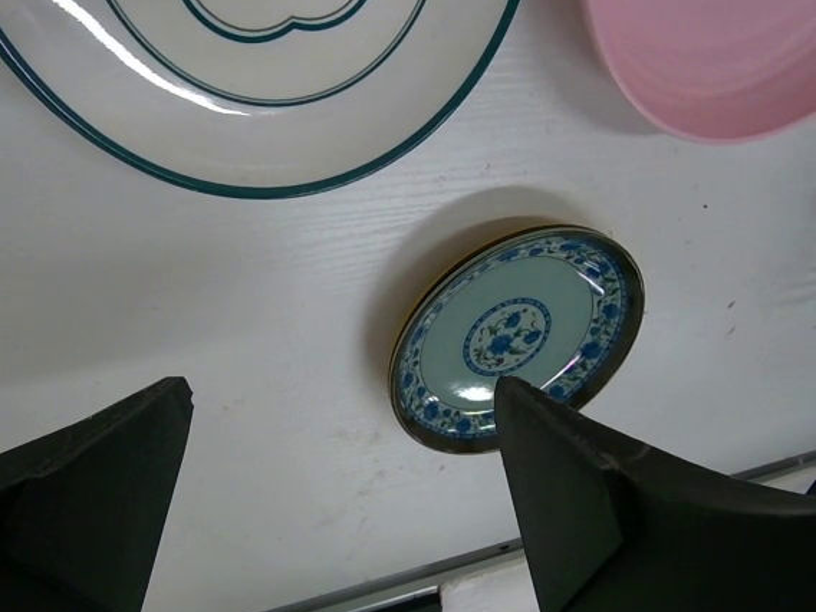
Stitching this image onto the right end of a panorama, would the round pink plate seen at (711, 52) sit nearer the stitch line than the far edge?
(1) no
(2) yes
(1) no
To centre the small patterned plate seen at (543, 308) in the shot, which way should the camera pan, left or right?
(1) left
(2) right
(2) right
